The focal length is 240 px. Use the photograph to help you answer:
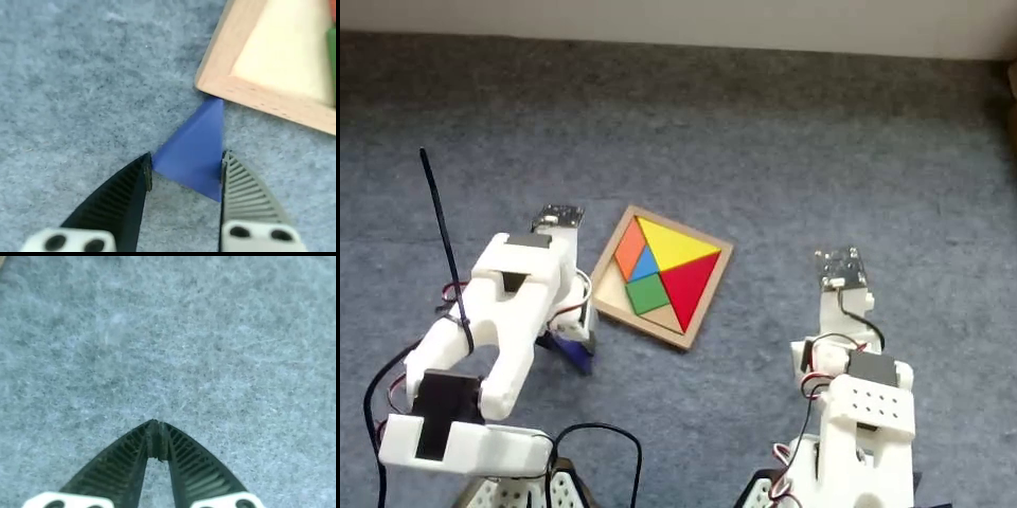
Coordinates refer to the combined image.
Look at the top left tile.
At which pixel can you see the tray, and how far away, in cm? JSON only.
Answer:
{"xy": [252, 99], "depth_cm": 9.2}

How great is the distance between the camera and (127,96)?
101 mm

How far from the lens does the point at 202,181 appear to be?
0.121 metres

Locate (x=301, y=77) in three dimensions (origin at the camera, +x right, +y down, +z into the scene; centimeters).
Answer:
(5.2, -1.9, 9.3)

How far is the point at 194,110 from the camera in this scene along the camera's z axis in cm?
10.4

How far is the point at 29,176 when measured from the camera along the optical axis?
12.7 cm

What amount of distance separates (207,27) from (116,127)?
0.188 feet

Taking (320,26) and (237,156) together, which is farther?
(237,156)

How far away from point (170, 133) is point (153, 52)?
38 millimetres

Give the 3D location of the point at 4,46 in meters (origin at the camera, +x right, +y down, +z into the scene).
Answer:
(-0.061, -0.030, 0.088)

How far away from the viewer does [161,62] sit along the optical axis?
0.092 metres

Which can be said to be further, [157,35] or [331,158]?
[331,158]

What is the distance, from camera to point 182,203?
140mm

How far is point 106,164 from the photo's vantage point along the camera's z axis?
12.3 centimetres

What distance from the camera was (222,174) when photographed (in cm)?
11.4

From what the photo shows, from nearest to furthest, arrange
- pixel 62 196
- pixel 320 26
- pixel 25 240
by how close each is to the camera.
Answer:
pixel 320 26 → pixel 62 196 → pixel 25 240

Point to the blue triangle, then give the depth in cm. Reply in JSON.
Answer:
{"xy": [193, 152], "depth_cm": 11.0}

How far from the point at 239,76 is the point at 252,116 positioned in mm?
24

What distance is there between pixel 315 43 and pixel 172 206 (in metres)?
0.108
